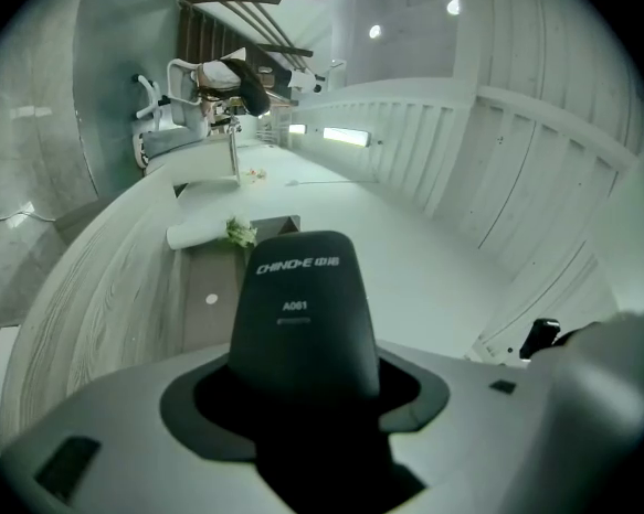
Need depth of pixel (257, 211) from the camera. It's about 1.18 metres away.
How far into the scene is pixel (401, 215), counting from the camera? It's 1.45 metres away.
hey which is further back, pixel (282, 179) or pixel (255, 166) Pixel (255, 166), by depth.
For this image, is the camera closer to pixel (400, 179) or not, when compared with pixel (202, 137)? no
